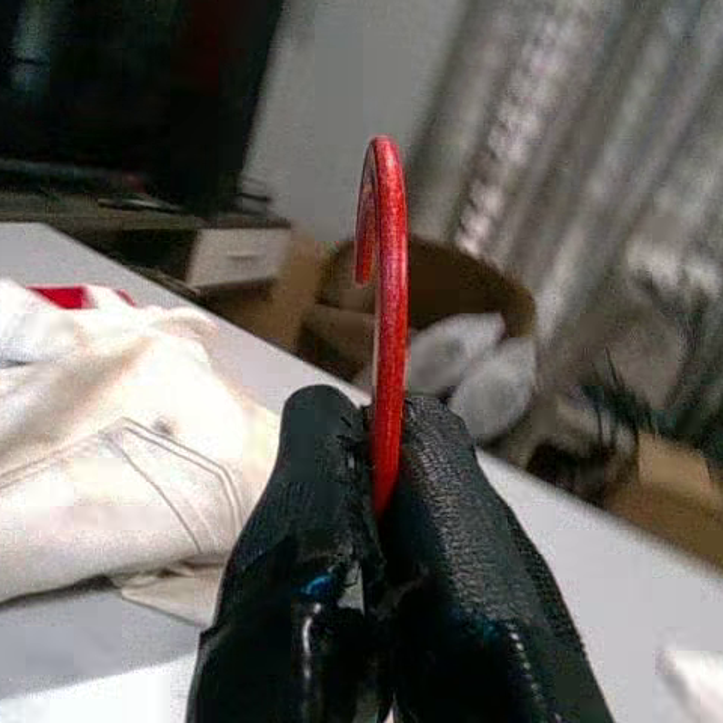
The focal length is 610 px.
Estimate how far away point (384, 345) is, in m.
0.073
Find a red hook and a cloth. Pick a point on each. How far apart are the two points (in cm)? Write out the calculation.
Red hook: at (383, 149), depth ≈ 8.0 cm
Cloth: at (29, 445), depth ≈ 32.8 cm
Difference across the image ≈ 18.0 cm
Depth difference = 32.8 − 8.0 = 24.8 cm
Straight-line distance = √(difference across the image² + depth difference²) = √(18.0² + 24.8²) = 30.6 cm
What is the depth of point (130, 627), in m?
0.357
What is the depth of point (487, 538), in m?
0.064
